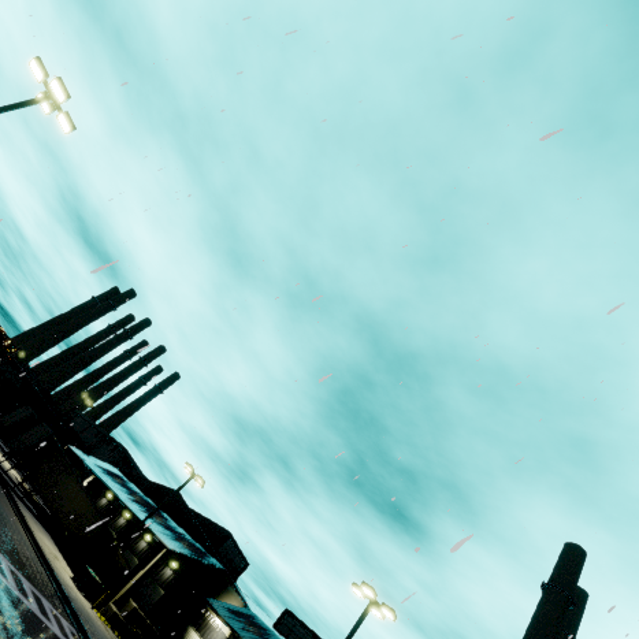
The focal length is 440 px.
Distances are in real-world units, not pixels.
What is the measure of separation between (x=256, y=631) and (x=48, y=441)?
21.8 m

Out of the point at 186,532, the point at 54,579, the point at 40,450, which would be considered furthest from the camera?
the point at 186,532

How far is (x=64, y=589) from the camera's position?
70.1 feet

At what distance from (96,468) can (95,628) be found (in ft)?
84.2

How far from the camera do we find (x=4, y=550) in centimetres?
1703

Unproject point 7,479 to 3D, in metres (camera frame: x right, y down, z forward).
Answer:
(-25.20, 12.82, 33.31)

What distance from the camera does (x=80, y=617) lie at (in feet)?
64.2

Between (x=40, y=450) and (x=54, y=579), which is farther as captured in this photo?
(x=40, y=450)

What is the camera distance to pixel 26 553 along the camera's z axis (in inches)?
820

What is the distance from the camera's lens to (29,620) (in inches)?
527

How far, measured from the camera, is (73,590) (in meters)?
23.7

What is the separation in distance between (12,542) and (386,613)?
59.0 ft

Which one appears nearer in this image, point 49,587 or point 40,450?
point 49,587

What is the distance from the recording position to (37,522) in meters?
31.5

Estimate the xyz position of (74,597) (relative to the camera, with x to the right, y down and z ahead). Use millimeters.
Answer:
(-13276, 14894, 22468)

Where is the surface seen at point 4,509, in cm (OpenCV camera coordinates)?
(-1844, 1105, 2413)

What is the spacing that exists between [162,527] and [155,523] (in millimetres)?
680

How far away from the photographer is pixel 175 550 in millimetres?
31827

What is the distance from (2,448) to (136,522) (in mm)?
26409

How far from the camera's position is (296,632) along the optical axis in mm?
38626

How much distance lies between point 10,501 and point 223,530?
59.5 ft

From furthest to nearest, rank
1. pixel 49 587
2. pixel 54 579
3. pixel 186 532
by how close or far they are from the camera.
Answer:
1. pixel 186 532
2. pixel 54 579
3. pixel 49 587
